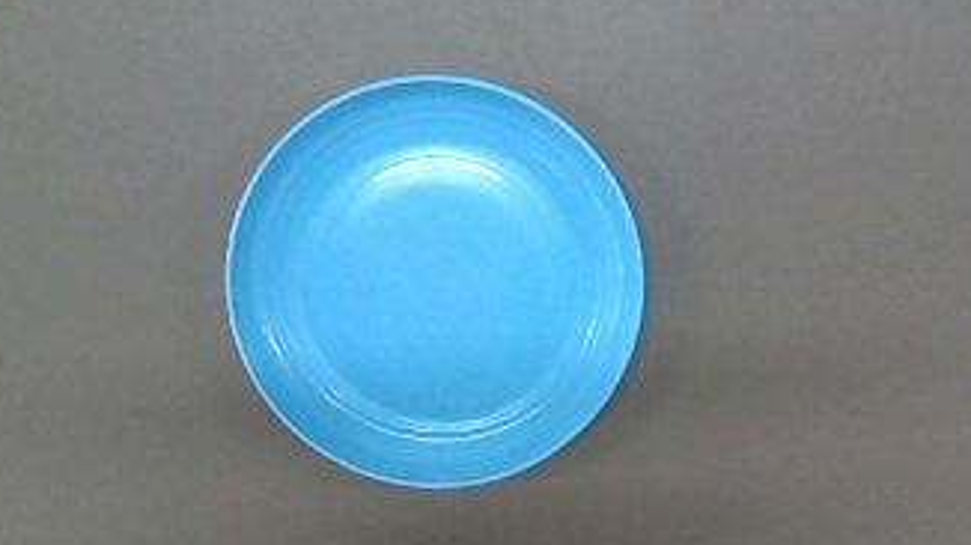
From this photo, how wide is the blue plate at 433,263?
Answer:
7.7 in
